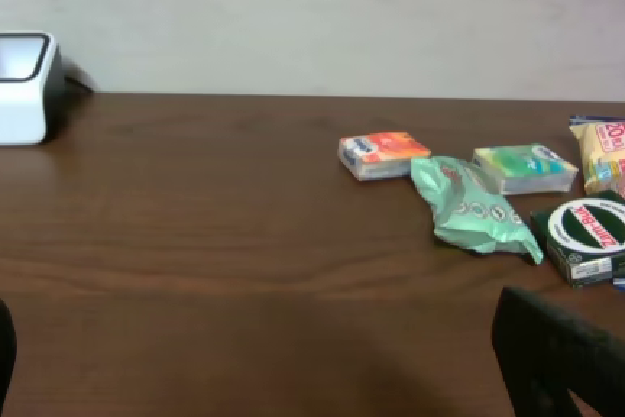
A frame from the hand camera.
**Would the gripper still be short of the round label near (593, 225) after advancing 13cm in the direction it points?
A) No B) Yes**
B

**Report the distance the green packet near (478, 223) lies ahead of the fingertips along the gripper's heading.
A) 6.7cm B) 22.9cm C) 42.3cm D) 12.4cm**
B

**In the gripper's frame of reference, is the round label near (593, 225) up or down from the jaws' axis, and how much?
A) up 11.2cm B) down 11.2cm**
B

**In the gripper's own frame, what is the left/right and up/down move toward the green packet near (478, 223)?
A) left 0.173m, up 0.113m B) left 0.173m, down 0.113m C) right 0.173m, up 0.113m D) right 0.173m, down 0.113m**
D

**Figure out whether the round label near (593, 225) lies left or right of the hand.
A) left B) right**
B

